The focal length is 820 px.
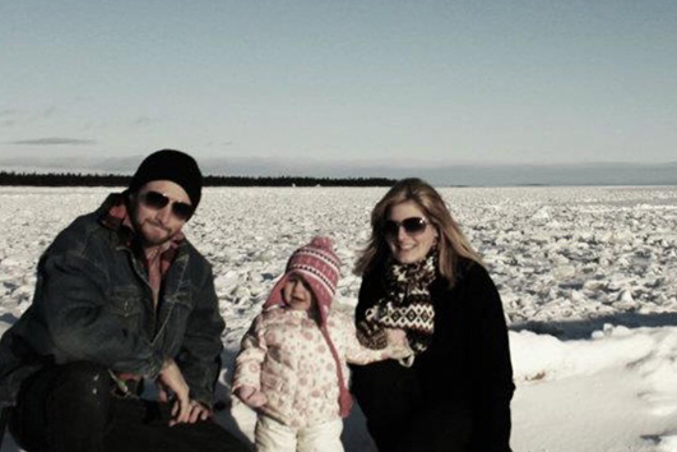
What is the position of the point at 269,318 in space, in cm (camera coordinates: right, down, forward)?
(-25, 33, 297)

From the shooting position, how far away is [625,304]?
6.91 meters

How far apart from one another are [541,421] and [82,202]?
28737 mm

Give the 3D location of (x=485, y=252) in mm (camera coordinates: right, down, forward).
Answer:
(2012, 359, 11225)

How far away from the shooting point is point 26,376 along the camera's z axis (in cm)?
281

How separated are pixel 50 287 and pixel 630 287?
20.6 ft

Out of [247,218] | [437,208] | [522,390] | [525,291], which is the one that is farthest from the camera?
[247,218]

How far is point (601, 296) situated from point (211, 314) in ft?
16.4

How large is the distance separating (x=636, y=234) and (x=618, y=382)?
10.2 meters

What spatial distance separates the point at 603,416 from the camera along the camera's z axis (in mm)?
3786

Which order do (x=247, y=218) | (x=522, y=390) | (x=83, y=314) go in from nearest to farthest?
(x=83, y=314)
(x=522, y=390)
(x=247, y=218)

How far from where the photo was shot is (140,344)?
279 cm

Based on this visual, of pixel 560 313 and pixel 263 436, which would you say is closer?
pixel 263 436

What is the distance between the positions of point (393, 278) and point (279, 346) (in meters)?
0.60

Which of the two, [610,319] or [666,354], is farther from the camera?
[610,319]

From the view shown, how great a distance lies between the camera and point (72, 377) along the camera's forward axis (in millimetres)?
2638

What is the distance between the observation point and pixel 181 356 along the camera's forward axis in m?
3.18

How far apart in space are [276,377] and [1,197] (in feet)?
112

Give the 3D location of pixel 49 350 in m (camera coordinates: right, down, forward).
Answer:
(-0.97, 0.42, 2.74)

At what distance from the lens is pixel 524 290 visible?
7596 millimetres

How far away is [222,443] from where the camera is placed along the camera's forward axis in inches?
124

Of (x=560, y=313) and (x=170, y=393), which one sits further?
(x=560, y=313)

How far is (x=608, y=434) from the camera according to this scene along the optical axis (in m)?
3.62
